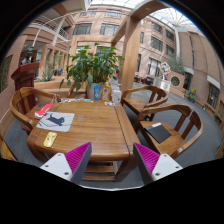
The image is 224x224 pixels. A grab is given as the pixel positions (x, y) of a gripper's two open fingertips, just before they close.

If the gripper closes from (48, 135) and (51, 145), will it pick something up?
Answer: No

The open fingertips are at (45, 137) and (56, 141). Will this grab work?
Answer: Yes

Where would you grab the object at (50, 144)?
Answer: [[45, 138], [55, 141]]

